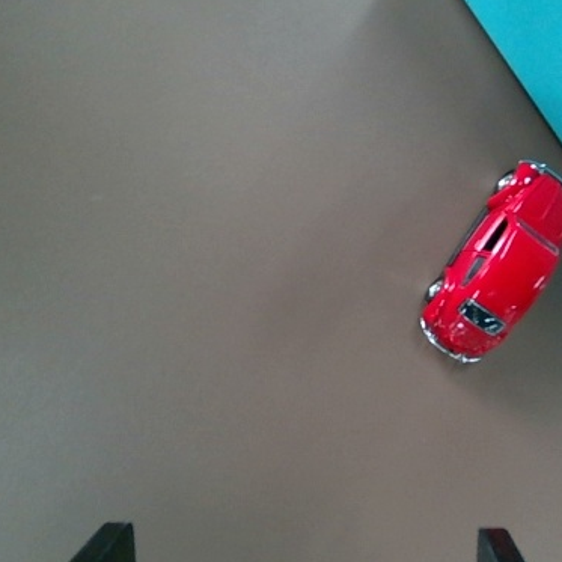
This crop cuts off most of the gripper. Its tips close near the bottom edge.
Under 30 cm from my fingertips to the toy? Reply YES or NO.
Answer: YES
